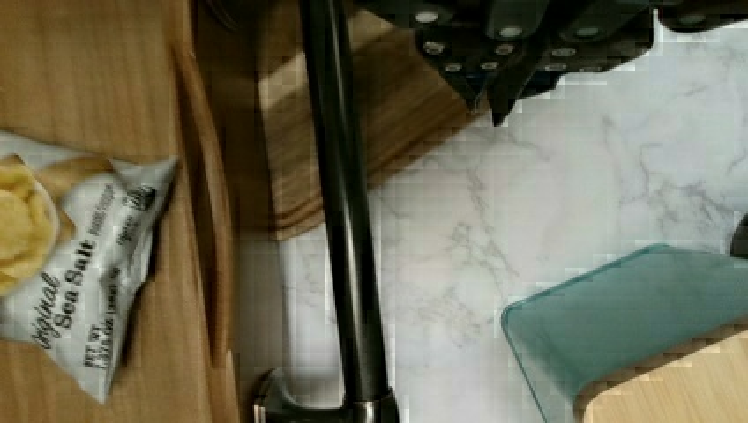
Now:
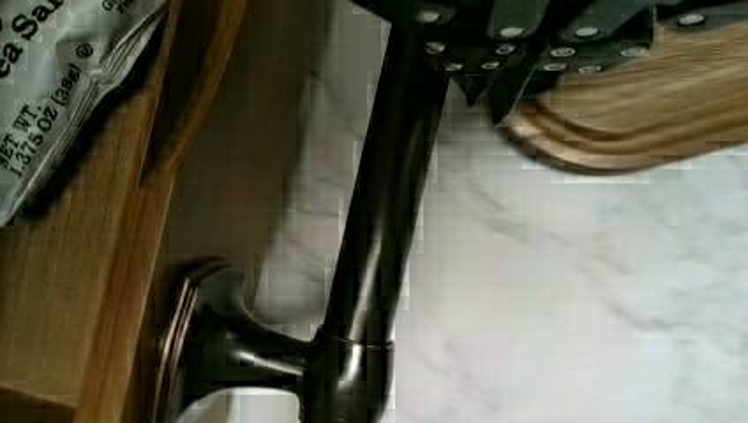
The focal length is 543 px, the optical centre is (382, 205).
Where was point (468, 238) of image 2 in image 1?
hidden
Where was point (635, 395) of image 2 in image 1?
hidden
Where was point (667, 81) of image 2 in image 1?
[306, 167]
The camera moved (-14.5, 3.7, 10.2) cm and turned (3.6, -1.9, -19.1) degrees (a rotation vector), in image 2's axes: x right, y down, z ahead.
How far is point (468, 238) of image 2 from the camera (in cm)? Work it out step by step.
Same point in image 1: hidden, so can't triangulate
Depth ≈ 24.3 cm
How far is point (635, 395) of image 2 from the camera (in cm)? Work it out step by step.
Same point in image 1: hidden, so can't triangulate
Depth ≈ 23.4 cm
